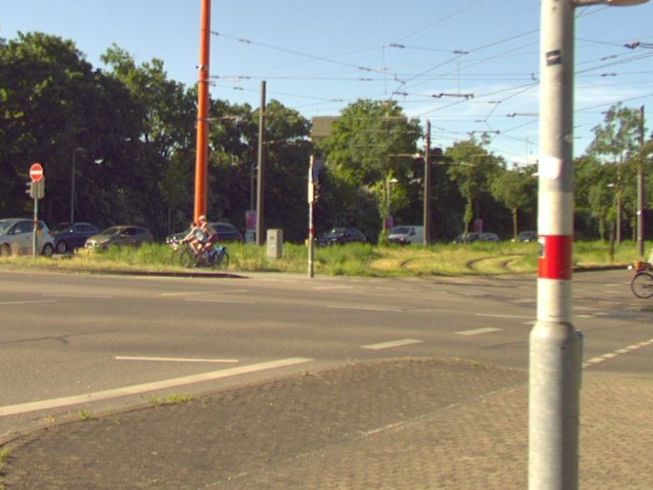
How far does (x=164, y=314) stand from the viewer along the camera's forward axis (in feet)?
51.6

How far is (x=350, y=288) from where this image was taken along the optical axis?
88.1ft

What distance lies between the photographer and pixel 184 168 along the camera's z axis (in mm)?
64704

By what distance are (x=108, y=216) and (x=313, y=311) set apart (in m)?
44.0

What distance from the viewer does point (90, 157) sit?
165 ft

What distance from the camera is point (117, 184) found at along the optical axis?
53.6 m

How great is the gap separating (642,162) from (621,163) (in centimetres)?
122

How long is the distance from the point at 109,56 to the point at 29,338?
56.2 meters

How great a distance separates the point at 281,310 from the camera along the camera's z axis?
17638 mm

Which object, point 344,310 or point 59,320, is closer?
point 59,320

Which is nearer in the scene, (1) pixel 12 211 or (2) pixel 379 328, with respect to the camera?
(2) pixel 379 328

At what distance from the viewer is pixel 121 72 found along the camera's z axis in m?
64.2

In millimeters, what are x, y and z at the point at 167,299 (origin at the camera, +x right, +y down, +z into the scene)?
(-3480, 1181, 18916)

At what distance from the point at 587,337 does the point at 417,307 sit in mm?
5348

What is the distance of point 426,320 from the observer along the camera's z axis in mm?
17569

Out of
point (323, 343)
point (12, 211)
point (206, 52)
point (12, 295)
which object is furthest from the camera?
point (12, 211)

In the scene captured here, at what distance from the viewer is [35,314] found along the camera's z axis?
47.5 ft

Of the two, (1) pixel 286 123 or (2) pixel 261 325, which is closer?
(2) pixel 261 325

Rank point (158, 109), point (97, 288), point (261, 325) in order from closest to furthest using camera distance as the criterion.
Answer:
1. point (261, 325)
2. point (97, 288)
3. point (158, 109)

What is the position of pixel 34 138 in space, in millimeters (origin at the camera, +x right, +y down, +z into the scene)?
(-17577, -6182, 50185)

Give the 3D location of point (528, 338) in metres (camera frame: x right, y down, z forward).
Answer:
(3.10, 1.44, 15.29)

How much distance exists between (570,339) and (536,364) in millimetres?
3630

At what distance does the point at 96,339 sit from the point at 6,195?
3954 cm
